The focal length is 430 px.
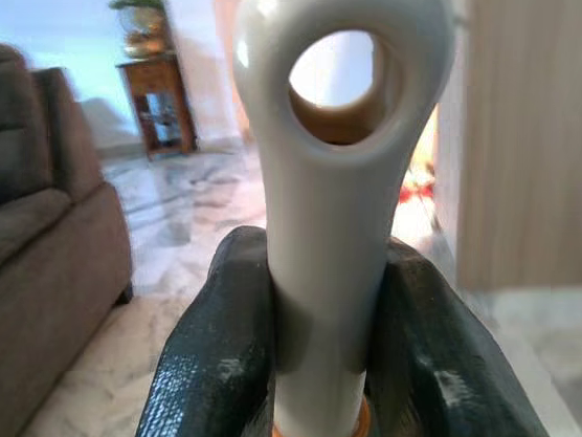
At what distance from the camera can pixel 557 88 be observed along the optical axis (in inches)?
40.46

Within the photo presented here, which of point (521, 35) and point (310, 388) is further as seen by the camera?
point (521, 35)

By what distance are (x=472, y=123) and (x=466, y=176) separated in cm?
14.9

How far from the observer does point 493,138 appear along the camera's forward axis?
3.661 ft

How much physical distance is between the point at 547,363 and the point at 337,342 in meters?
1.205

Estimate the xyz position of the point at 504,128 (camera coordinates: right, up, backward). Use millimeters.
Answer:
(547, 232, -1098)

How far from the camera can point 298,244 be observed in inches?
2.62

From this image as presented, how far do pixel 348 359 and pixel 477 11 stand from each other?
112.7 centimetres

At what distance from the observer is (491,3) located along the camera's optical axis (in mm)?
976

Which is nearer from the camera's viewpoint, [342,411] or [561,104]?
[342,411]

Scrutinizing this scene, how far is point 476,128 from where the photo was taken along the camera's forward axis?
1.117m

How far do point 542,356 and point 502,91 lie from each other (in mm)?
670

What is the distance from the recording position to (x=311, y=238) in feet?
0.213

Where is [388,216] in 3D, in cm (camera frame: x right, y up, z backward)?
(1.5, 0.0, -6.8)

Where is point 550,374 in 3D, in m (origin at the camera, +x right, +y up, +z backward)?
(0.621, -0.374, -1.026)

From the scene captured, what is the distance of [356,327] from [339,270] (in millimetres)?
15

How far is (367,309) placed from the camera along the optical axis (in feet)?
0.249

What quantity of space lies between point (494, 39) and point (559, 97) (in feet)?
0.710

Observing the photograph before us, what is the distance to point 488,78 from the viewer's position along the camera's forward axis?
3.450 feet

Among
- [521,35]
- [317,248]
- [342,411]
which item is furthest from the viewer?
[521,35]

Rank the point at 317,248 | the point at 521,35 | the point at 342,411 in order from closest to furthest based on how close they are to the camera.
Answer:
the point at 317,248, the point at 342,411, the point at 521,35

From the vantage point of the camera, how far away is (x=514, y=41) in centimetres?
100.0

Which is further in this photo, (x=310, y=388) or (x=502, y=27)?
(x=502, y=27)
